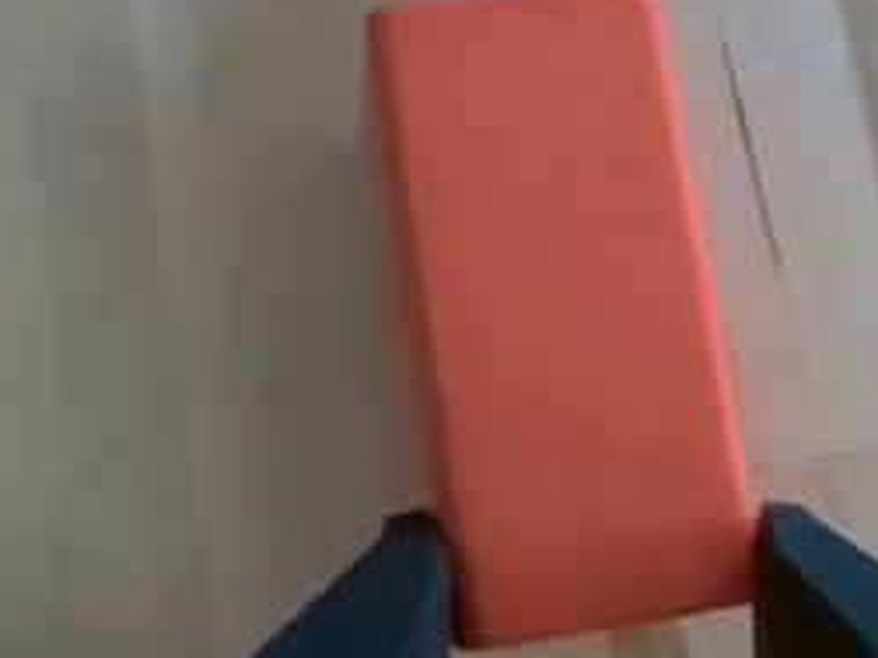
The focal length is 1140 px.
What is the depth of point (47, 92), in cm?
13.4
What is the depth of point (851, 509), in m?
0.136
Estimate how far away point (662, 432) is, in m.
0.102
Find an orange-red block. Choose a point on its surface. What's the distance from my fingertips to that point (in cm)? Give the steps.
Where the fingertips would meet: pixel (595, 562), depth ~ 10.9 cm
Orange-red block: pixel (592, 498), depth ~ 10.0 cm
Forward = object depth - fingertip depth = 10.0 - 10.9 = -0.9 cm
Right of the fingertips ~ -0.1 cm
Down from the fingertips ~ -0.7 cm
Straight-line distance = sqrt(forward**2 + right**2 + down**2) = sqrt((-0.9)**2 + (-0.1)**2 + (-0.7)**2) = 1.1 cm
